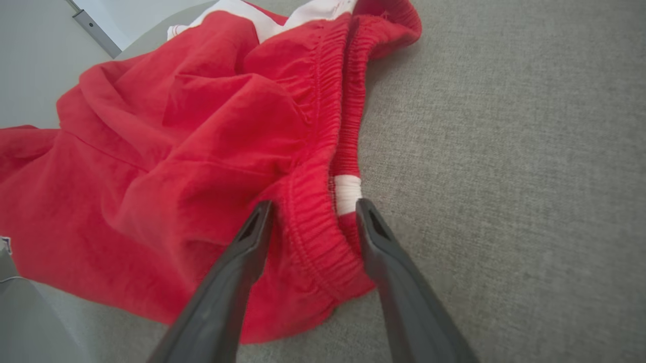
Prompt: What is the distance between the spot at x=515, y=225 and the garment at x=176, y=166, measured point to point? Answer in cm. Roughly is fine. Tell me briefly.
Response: The spot at x=515, y=225 and the garment at x=176, y=166 sit about 13cm from each other.

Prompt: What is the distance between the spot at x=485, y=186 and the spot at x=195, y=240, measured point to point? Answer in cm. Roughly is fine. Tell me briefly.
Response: The spot at x=485, y=186 and the spot at x=195, y=240 sit about 12cm from each other.

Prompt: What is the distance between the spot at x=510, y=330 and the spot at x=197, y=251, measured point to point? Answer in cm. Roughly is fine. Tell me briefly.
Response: The spot at x=510, y=330 and the spot at x=197, y=251 sit about 12cm from each other.

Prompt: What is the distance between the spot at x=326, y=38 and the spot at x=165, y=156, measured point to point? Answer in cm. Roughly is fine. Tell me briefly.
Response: The spot at x=326, y=38 and the spot at x=165, y=156 sit about 10cm from each other.

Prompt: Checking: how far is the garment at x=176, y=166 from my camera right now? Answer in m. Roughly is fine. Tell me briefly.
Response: The garment at x=176, y=166 has a depth from the camera of 0.10m.

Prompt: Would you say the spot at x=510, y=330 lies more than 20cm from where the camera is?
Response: No

